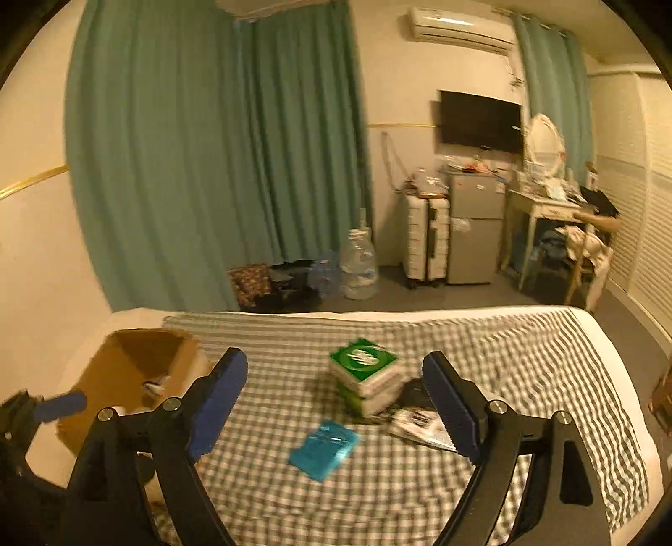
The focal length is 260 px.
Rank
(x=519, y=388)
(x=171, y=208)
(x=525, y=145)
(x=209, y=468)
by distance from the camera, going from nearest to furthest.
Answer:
(x=209, y=468) → (x=519, y=388) → (x=171, y=208) → (x=525, y=145)

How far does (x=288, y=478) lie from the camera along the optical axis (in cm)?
27.7

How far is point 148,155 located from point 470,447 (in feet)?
4.176

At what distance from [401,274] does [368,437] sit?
1.685 meters

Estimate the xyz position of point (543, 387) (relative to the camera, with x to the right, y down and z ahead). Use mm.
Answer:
(359, 182, 311)

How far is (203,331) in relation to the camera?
55.2cm

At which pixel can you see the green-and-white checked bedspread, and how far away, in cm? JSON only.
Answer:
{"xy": [525, 378], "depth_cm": 34.2}

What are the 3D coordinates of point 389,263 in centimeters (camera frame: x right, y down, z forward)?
(44.4, -15.8, 209.3)

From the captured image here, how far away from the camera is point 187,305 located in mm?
1098

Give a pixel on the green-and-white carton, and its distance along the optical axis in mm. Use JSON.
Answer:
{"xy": [366, 376], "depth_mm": 329}

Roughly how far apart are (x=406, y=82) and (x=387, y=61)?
0.219 meters

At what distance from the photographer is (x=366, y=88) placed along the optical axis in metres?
1.495

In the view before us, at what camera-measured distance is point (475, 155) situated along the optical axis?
1555 millimetres

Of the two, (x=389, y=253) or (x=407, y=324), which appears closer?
(x=407, y=324)

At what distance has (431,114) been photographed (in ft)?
4.932

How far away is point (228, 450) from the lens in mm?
315

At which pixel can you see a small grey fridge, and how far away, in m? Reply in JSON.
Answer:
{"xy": [475, 231], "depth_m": 1.491}

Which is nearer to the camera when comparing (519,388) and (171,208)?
(519,388)

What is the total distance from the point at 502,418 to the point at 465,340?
0.410 m

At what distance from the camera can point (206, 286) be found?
1268 millimetres
